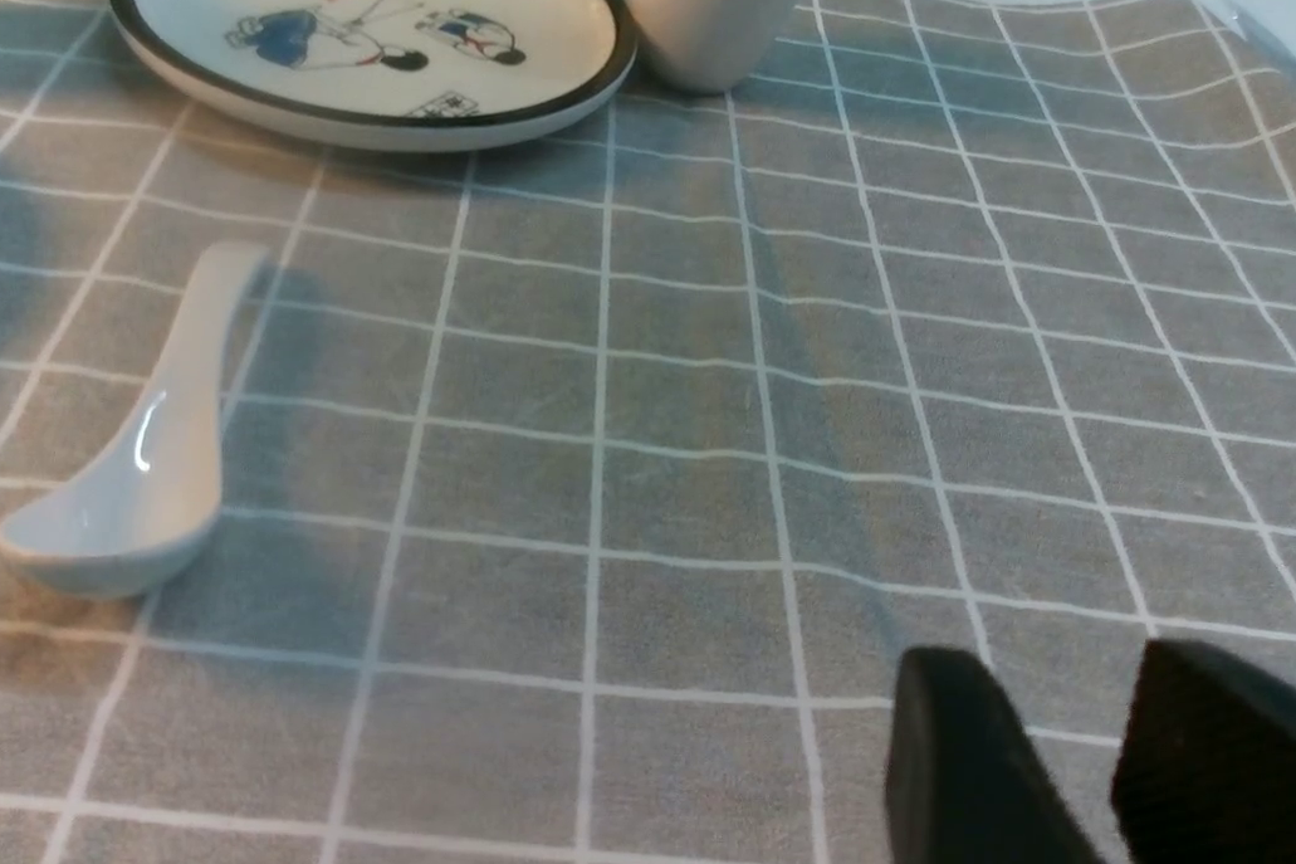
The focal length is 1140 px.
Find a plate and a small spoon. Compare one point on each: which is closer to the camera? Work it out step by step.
Plate: at (378, 54), depth ~ 43.8 cm
Small spoon: at (104, 538), depth ~ 23.5 cm
Depths: 23.5 < 43.8
Closer: small spoon
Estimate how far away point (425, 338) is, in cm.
33.4
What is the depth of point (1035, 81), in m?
0.547
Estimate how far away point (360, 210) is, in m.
0.373
